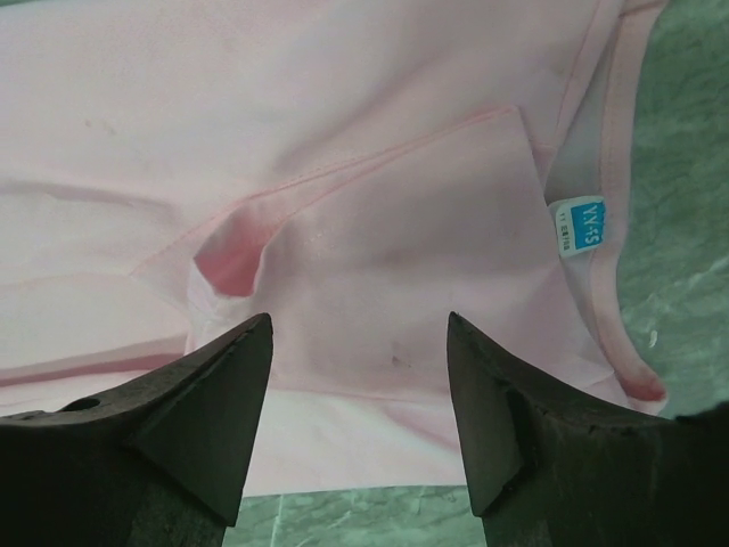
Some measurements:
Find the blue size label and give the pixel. (583, 225)
